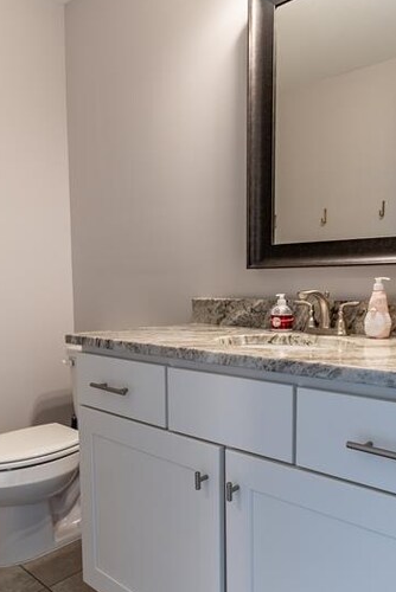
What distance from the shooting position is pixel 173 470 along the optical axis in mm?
1046

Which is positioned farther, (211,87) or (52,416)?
(52,416)

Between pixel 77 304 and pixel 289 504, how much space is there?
1.80 m

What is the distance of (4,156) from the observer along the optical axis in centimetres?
223

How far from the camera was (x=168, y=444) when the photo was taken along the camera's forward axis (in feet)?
3.46

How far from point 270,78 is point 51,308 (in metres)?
1.50

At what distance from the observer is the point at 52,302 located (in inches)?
93.6

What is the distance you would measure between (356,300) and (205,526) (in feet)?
2.49

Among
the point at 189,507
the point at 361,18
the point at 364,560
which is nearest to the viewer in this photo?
the point at 364,560

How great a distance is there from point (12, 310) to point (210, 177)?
3.81 feet

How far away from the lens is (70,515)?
183 cm

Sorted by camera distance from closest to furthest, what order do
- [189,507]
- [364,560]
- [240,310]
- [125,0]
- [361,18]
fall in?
[364,560]
[189,507]
[361,18]
[240,310]
[125,0]

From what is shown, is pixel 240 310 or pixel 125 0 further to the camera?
pixel 125 0

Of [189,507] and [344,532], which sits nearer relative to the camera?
[344,532]

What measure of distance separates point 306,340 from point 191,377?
438mm

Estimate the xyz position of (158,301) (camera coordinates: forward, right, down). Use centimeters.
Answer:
(195, -16, 3)

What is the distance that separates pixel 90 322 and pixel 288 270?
3.93 ft

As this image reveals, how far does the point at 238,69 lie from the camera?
5.35ft

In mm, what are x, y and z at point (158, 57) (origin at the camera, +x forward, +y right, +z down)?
(1932, -142, -944)

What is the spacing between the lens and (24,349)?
2.27 m

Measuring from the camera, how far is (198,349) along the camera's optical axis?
37.8 inches

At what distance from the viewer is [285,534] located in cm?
83

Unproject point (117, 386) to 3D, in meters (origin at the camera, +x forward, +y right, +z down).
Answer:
(1.20, -0.20, 0.24)
